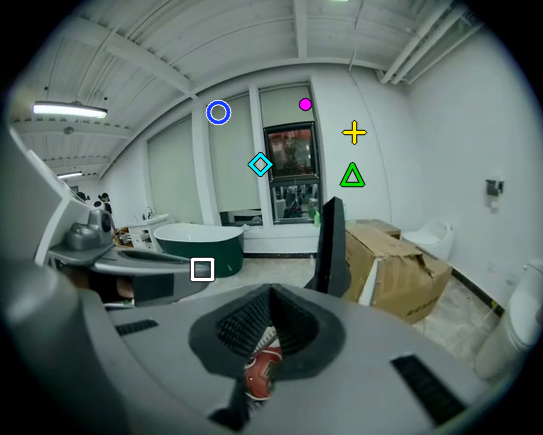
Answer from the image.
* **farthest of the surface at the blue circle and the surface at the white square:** the surface at the blue circle
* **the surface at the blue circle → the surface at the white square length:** 242 cm
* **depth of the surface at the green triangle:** 136 cm
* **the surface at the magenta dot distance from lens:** 142 cm
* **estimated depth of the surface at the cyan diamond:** 156 cm
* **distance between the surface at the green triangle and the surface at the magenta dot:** 119 cm
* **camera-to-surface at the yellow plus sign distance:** 124 cm
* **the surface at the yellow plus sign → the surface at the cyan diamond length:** 126 cm
